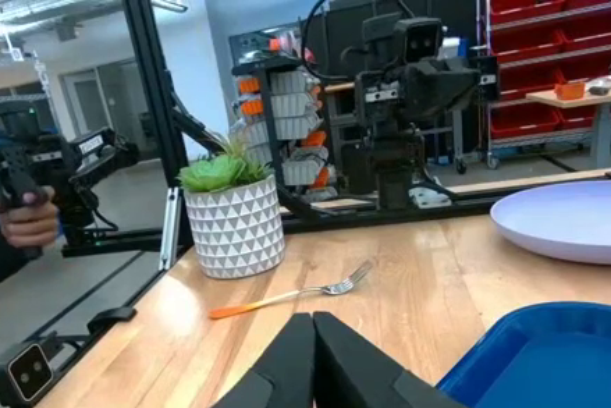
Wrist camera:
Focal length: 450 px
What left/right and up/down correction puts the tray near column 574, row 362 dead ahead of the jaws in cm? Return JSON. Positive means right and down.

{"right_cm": 22.4, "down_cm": 14.1}

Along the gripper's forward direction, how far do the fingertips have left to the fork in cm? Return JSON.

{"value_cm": 38.9}

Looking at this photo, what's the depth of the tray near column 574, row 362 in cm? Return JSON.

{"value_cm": 33.8}

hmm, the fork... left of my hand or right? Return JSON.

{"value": "right"}

